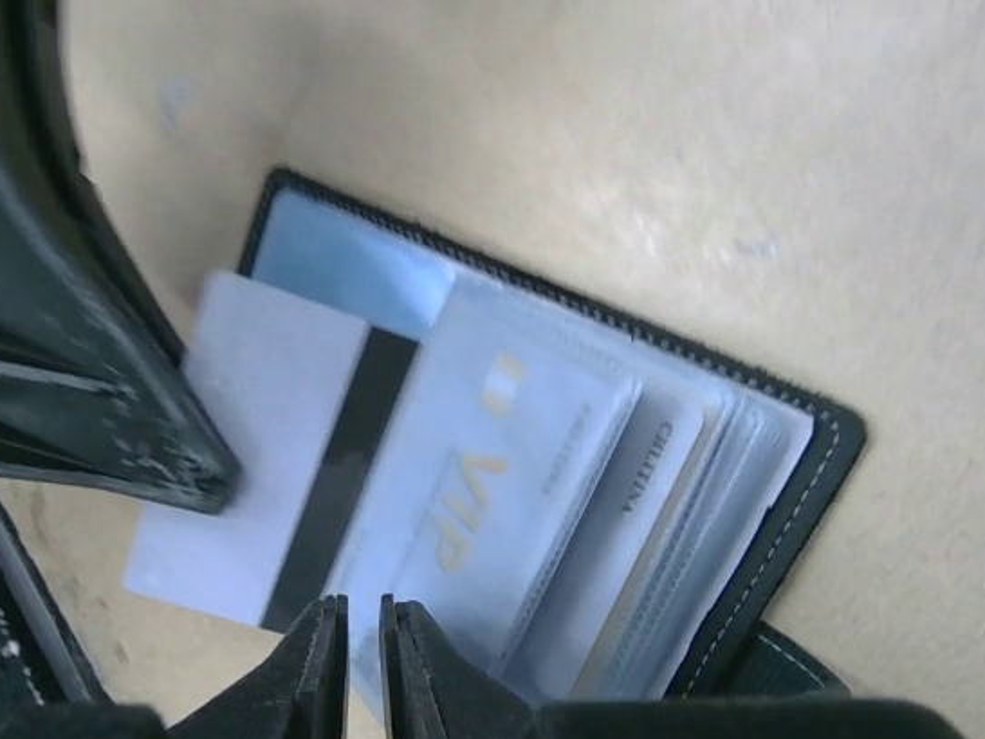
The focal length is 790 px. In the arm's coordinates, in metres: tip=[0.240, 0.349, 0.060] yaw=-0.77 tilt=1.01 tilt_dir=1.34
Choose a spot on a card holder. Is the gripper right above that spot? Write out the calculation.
Card holder: pixel (327, 242)
Where the gripper would land: (489, 607)
Error right in the picture ≈ -0.038 m
Error up in the picture ≈ 0.090 m
Picture right, in the arm's axes = (cos(yaw), sin(yaw)) = (cos(-0.77), sin(-0.77)) = (0.718, -0.696)
Picture up, in the arm's axes = (-sin(yaw), cos(yaw)) = (0.696, 0.718)
Move = error right * picture right + error up * picture up = -0.038 * (0.718, -0.696) + 0.090 * (0.696, 0.718) = (0.035, 0.091) m
Goal = tip + move = (0.240, 0.349) + (0.035, 0.091) = (0.275, 0.440) m
Distance to move = sqrt(0.035^2 + 0.091^2) = 0.097 m
Lined up (within 0.02 m)? 0.097 >= 0.02, so no
